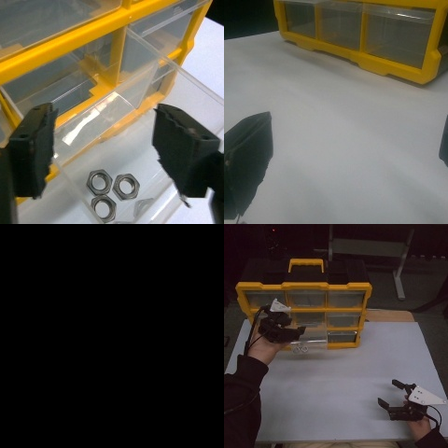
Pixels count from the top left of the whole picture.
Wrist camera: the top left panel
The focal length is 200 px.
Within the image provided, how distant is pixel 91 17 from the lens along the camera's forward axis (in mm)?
152

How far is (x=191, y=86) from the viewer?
0.164 metres

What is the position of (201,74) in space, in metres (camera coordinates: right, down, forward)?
(0.182, -0.078, 0.441)

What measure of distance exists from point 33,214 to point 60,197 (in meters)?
0.041

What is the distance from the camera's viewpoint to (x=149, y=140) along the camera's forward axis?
341 mm

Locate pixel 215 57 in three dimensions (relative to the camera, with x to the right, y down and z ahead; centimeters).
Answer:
(22.2, -11.9, 47.2)

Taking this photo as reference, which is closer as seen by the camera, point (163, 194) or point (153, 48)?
point (163, 194)

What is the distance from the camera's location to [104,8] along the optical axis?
0.157 m

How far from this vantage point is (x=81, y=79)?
242 mm

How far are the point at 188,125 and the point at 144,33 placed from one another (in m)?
0.132

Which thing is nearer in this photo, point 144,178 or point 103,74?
point 103,74

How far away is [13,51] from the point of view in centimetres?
12.4

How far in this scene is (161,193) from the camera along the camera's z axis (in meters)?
0.104

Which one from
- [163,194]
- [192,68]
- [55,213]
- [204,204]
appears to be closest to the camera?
[163,194]

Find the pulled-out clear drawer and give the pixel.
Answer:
(149, 154)

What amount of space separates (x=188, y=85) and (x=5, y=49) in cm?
13.5

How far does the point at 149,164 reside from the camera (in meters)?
0.318

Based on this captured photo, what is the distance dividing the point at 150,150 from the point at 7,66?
0.261m
